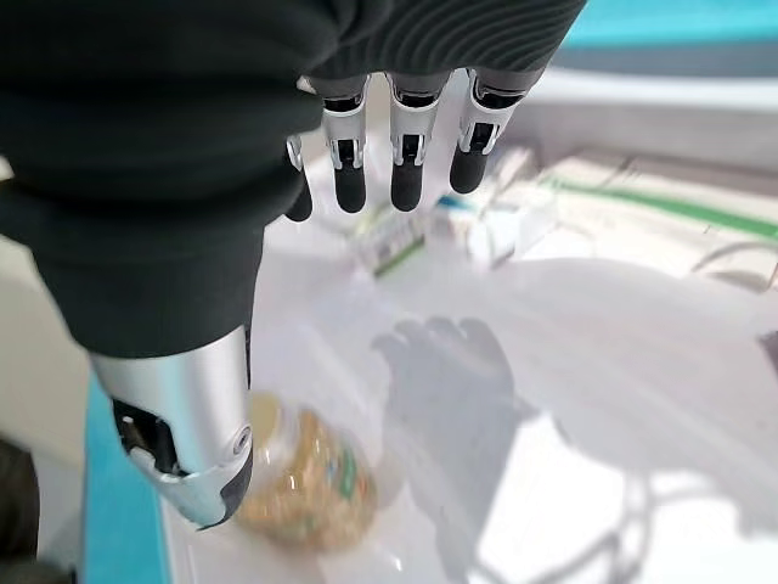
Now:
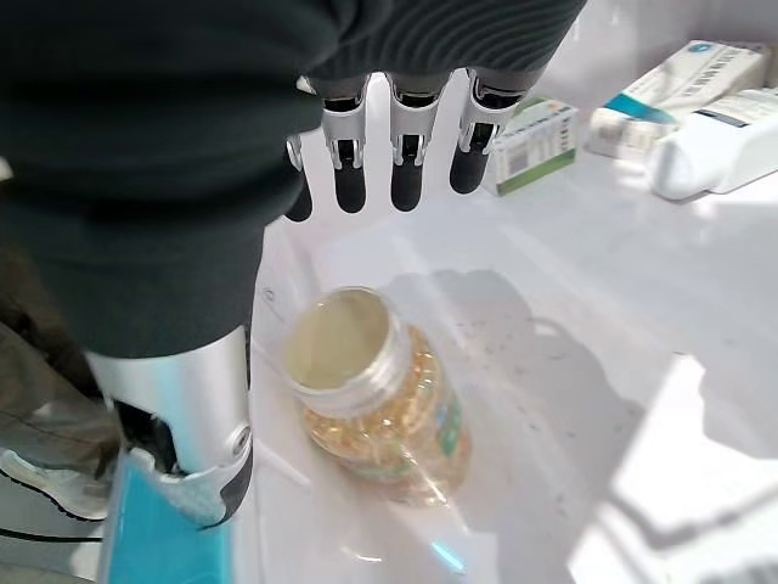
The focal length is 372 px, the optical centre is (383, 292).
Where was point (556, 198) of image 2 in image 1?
[417, 275]
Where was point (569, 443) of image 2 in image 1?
[446, 467]
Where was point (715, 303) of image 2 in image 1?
[526, 335]
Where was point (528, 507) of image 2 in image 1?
[424, 528]
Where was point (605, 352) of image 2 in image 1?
[463, 388]
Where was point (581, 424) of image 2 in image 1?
[453, 449]
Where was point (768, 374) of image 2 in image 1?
[563, 379]
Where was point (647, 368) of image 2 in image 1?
[490, 394]
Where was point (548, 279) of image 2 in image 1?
[419, 340]
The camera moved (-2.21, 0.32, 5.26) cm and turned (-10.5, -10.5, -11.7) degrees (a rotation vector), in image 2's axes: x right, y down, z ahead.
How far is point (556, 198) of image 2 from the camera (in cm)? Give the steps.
Match in image 1: (417, 275)
Lens distortion: small
With the camera's turn undone = (417, 275) rotated by (10.5, 10.5, 11.7) degrees = (499, 219)
Disparity in x = 499 - 556 = -57 px
Pixels from centre = 499 - 383 = 116 px
Depth = (focal length * move right - pixels from centre * move ahead) / disparity = (372 * (-2.21) - 116 * 5.26) / (-57) = (-822.12 - 610.16) / (-57) = -1432.28 / (-57) = 25.1 cm
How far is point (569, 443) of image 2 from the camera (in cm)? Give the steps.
Match in image 1: (446, 467)
Lens distortion: small
With the camera's turn undone = (446, 467) rotated by (10.5, 10.5, 11.7) degrees = (482, 410)
Disparity in x = 482 - 569 = -87 px
Pixels from centre = 482 - 383 = 99 px
Depth = (focal length * move right - pixels from centre * move ahead) / disparity = (372 * (-2.21) - 99 * 5.26) / (-87) = (-822.12 - 520.74) / (-87) = -1342.86 / (-87) = 15.4 cm
